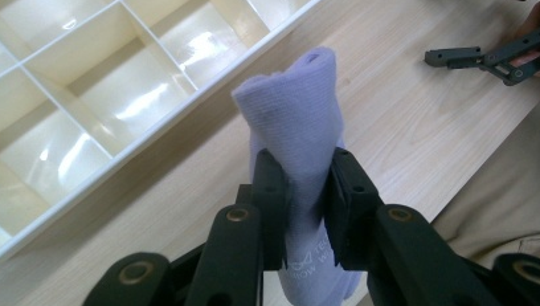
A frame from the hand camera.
Is it more than 7 in from the camera to the spot at column 314, row 127? True or false?
False

Is it more than 5 in from the camera to the cloth seen at column 301, row 105? True or false?
False

Is it more than 20 in from the camera to the spot at column 400, row 48? True or false?
False

Is it more than 10 in from the camera to the spot at column 170, row 143? True or false?
False

Is it more than 10 in from the camera to the spot at column 230, row 106? True or false?
False

Is it more than 20 in from the camera to the spot at column 487, row 68? True or false?
False

How far are the spot at column 487, row 68 and the spot at column 409, row 248 from each other, in inches? No need to be exact.
10 in

